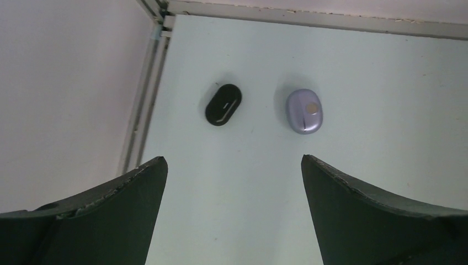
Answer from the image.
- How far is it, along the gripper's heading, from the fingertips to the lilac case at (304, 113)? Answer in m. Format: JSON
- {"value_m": 0.144}
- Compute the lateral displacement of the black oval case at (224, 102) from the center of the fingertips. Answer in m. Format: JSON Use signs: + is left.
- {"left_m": 0.014}
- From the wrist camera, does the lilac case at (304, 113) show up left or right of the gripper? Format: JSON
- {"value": "right"}
